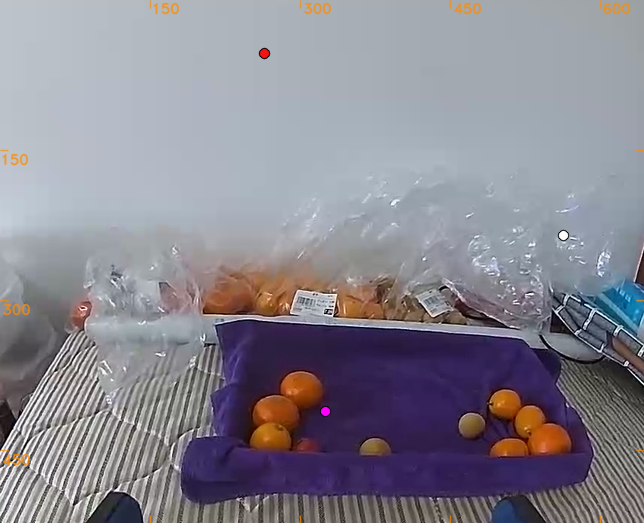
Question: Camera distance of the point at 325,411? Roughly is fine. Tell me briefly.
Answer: I'd estimate 422 millimetres.

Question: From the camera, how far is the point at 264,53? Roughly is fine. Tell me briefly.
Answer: Close to 584 millimetres.

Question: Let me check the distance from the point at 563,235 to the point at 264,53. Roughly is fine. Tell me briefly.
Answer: My estimate is 447 millimetres.

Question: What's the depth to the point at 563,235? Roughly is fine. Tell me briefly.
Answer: Maybe 515 millimetres.

